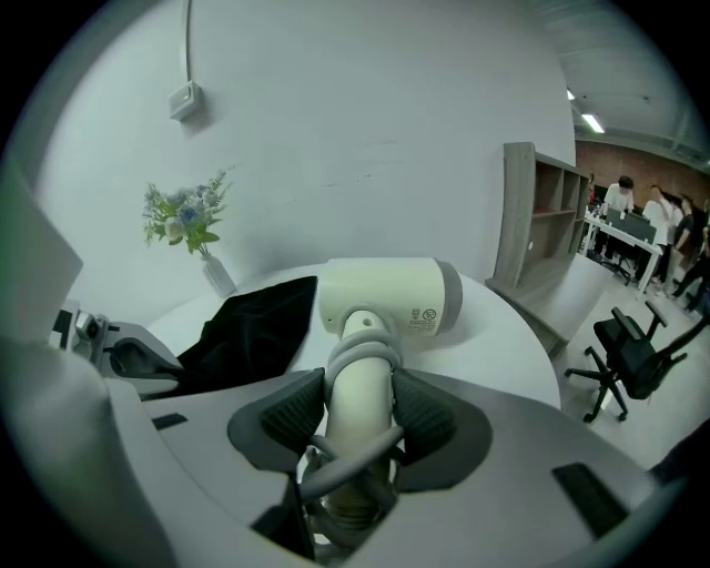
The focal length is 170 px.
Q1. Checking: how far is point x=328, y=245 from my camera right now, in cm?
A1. 50.7

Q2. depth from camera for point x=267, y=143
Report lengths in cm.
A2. 33.2

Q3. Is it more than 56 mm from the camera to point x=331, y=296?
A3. Yes

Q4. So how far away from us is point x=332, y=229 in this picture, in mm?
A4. 484

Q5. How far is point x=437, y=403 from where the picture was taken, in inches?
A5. 2.4

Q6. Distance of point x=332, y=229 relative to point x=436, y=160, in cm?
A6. 39.8

